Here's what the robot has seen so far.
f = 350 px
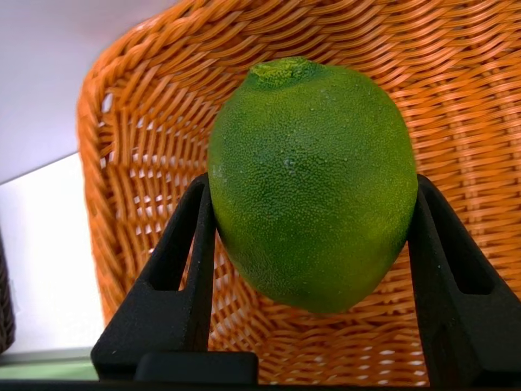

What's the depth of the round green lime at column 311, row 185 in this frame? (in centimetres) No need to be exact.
9 cm.

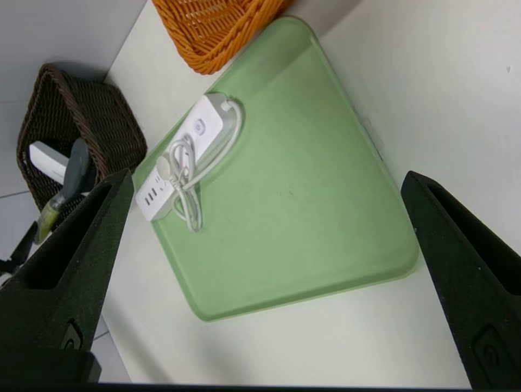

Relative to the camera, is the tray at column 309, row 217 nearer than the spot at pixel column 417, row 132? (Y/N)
N.

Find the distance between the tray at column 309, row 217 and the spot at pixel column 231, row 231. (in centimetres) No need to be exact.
12 cm.

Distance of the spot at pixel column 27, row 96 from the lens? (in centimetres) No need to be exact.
52 cm.

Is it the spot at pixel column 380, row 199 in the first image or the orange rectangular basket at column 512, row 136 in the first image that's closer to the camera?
The spot at pixel column 380, row 199 in the first image.

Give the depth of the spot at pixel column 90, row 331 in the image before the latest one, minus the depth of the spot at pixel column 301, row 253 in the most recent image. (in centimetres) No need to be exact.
-11 cm.

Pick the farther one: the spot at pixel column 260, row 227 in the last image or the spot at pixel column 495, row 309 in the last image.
The spot at pixel column 260, row 227 in the last image.

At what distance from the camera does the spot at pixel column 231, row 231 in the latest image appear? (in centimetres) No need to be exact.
46 cm.

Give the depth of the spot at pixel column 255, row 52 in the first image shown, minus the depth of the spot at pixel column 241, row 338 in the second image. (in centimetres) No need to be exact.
-34 cm.

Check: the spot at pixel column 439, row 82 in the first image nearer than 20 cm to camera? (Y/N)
Y.

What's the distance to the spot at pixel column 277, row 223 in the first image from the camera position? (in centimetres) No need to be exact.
9 cm.

